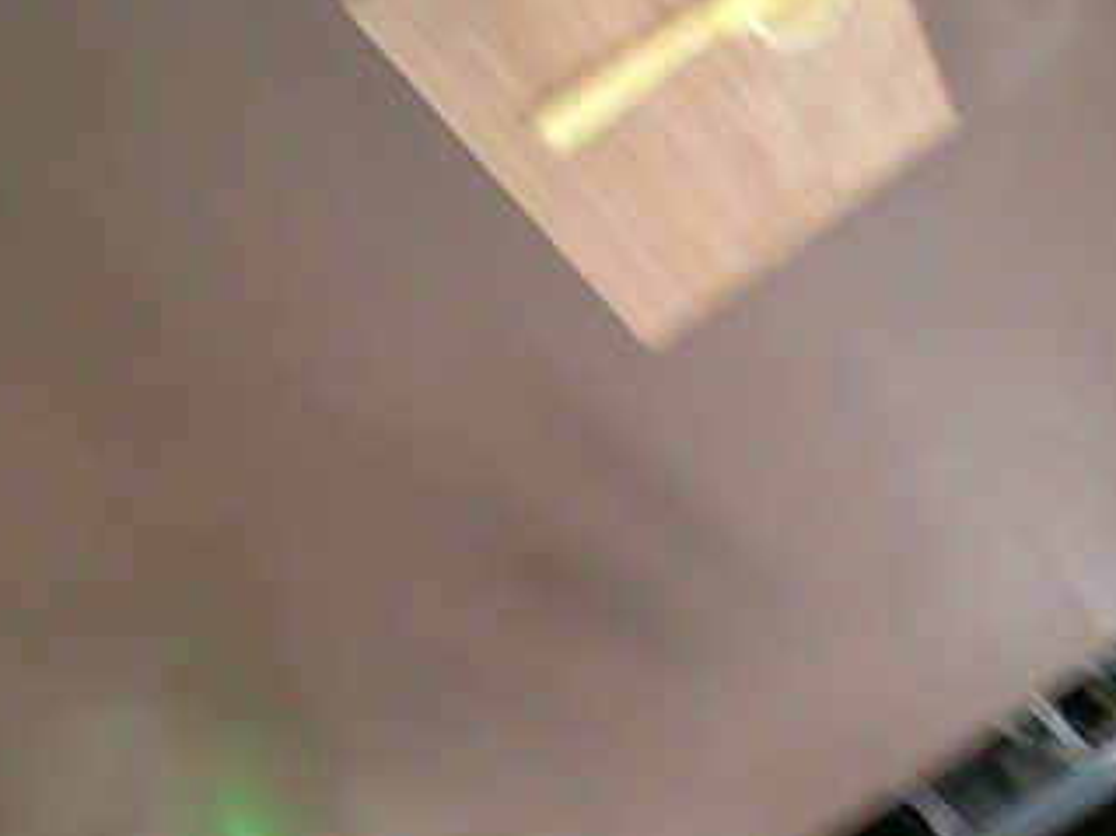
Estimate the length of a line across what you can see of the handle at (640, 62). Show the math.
Real size ~ 10.8 cm
Edge pixels: (544, 139), (711, 7)
Size in pixels = sqrt((711 - 544)**2 + (139 - 7)**2) = 213 px
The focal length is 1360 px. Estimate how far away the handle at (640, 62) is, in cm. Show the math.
Distance = focal length * real size / size in pixels = 1360 * 10.8 / 213 = 69.0 cm
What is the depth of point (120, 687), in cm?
92.4
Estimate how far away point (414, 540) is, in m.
0.946
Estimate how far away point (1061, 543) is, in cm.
145.4
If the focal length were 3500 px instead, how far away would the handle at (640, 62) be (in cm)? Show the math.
Distance = focal length * real size / size in pixels = 3500 * 10.8 / 213 = 177.5 cm
